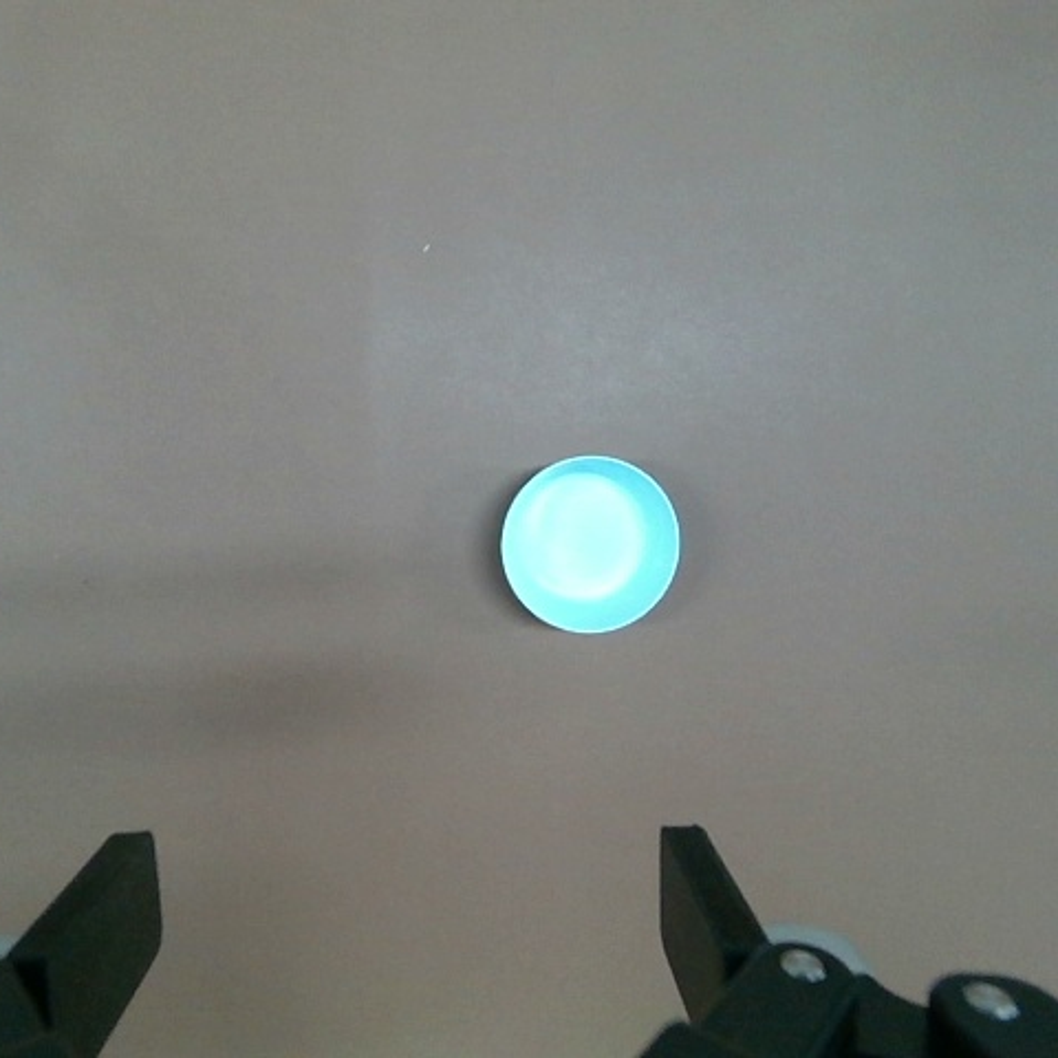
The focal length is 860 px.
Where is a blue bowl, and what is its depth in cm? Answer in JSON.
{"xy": [589, 538], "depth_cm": 60.7}
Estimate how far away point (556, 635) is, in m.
0.623
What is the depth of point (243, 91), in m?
0.583
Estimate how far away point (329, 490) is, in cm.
61.1
